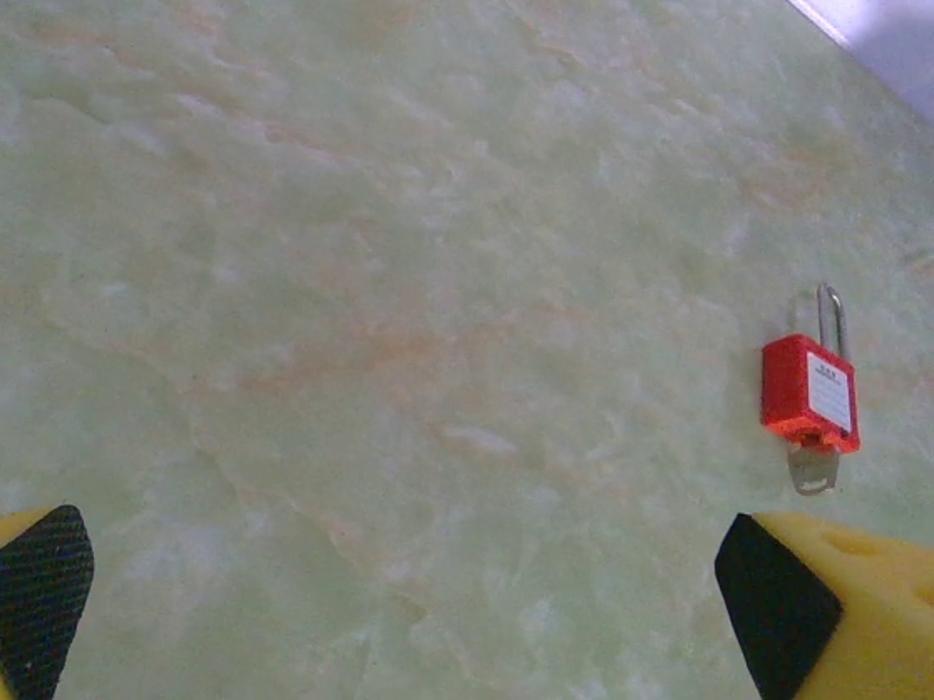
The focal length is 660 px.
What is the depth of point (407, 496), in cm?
22.0
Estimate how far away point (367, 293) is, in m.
0.24
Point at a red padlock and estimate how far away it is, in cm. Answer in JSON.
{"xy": [809, 380], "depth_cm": 29.9}
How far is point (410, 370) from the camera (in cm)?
23.8
